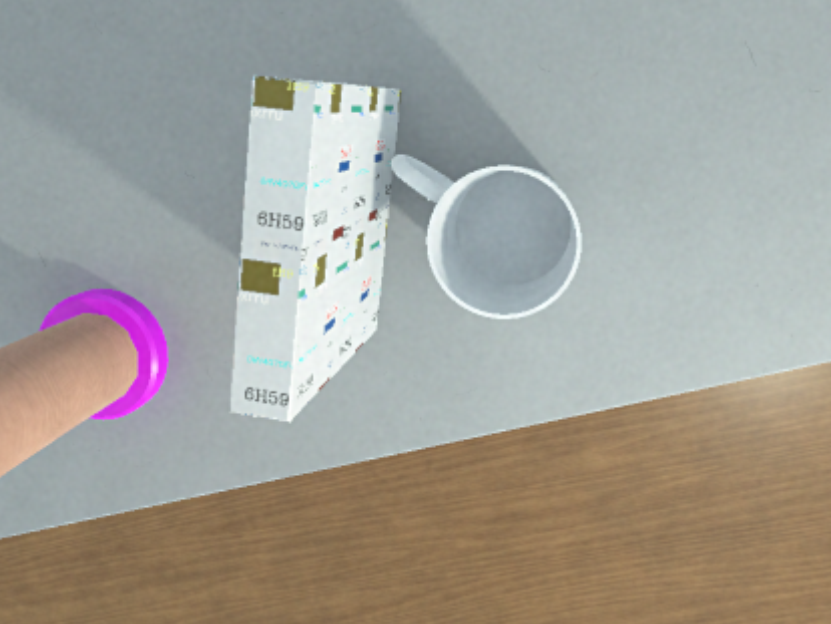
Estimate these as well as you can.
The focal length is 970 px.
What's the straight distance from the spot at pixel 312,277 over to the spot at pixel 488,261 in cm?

18.5

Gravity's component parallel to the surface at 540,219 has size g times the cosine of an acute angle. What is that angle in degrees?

90

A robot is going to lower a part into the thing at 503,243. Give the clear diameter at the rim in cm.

8.1

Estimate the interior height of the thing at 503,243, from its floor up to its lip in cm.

7.2

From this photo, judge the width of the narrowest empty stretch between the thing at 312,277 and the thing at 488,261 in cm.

0.7

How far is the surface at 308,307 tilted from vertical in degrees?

1

